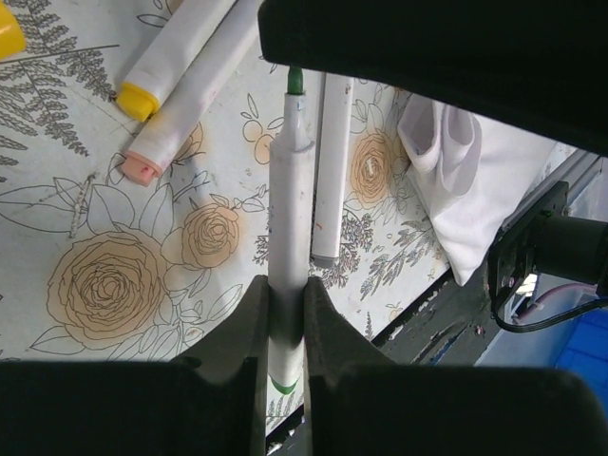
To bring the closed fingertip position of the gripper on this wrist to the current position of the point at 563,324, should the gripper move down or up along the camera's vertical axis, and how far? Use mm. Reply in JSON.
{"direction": "down", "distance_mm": 133}

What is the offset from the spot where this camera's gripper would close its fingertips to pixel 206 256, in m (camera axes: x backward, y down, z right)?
(-0.012, -0.010, -0.032)

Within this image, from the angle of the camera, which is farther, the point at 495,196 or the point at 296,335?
the point at 495,196

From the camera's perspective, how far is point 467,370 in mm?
34

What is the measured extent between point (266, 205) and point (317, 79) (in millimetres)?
62

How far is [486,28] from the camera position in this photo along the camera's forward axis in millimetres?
73

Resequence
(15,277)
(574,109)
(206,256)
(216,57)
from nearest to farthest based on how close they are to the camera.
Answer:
(574,109) → (15,277) → (216,57) → (206,256)

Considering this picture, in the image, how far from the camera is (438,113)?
0.720 ft

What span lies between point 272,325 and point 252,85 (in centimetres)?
9.3

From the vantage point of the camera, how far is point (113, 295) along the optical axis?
13.7 cm

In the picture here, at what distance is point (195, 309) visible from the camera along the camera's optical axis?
0.529ft

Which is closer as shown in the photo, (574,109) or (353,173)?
(574,109)

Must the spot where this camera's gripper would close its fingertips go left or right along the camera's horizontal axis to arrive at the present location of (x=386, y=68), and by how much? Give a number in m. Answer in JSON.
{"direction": "right", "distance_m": 0.023}

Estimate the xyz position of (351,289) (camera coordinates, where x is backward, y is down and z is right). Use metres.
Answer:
(-0.234, 0.035, 0.027)

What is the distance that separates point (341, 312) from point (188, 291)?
0.335 ft

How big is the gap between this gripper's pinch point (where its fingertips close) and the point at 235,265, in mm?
33

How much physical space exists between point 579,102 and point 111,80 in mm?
121

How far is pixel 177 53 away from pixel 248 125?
0.04 meters

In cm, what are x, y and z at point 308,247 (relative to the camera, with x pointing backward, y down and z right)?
(-12.2, 0.6, 0.1)

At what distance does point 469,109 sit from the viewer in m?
0.08

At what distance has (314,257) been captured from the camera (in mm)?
201

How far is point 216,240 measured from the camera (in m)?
0.16

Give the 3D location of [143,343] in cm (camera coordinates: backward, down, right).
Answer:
(-14.8, 4.3, -5.9)

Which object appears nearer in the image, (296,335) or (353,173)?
(296,335)

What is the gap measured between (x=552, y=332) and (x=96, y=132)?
2.230 ft

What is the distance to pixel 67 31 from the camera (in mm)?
113

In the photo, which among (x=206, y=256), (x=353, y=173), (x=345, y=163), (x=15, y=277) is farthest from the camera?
(x=353, y=173)
